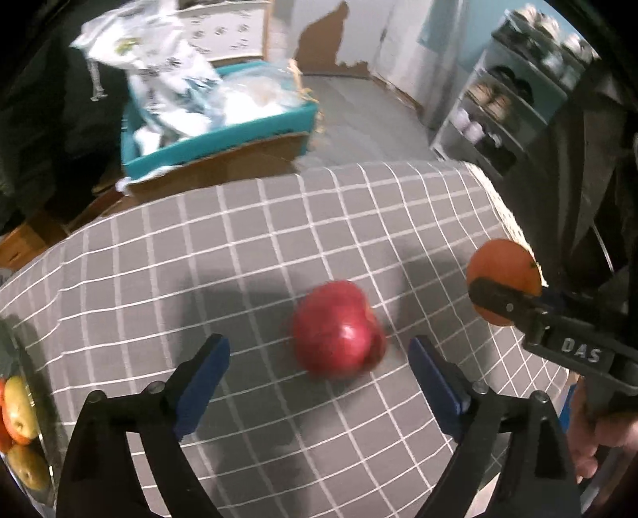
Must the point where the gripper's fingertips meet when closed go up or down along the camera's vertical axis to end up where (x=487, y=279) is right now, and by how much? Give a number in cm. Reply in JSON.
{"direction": "up", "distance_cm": 2.8}

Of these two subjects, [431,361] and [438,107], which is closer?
[431,361]

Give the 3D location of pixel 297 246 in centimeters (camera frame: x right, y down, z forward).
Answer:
(-2.0, -2.2, 23.5)

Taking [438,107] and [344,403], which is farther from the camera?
[438,107]

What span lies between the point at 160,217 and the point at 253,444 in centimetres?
22.2

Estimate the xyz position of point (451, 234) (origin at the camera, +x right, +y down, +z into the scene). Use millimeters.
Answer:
(175, -45, 282)

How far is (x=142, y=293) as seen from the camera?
0.589ft

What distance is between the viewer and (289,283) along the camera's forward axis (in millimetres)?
222

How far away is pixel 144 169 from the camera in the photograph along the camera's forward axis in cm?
28.3

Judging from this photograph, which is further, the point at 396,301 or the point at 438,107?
the point at 438,107

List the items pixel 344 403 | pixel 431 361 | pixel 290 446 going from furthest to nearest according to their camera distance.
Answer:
1. pixel 344 403
2. pixel 290 446
3. pixel 431 361

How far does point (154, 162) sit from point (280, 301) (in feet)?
0.972

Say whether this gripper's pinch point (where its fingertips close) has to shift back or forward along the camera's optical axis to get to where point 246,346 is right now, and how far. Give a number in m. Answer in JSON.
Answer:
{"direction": "forward", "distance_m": 0.061}

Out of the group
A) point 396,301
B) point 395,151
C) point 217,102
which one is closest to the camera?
point 396,301

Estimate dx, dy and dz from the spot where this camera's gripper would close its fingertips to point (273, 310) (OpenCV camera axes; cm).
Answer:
(-3.8, 0.2, 7.9)

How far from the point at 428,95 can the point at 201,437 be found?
1.594m

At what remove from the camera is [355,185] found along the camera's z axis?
0.863ft

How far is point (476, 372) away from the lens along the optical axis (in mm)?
212

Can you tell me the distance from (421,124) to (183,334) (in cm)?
151.2

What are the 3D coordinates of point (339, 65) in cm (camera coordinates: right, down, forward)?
(14.4, -136.1, 120.3)

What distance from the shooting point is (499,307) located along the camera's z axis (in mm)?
112

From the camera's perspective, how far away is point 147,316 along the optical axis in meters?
0.174

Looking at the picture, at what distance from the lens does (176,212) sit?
0.673ft

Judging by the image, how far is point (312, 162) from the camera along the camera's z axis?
0.816 m

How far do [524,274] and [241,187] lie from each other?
25.1 centimetres

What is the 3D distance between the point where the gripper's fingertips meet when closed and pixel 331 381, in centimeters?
8.8

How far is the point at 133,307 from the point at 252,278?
0.386 ft
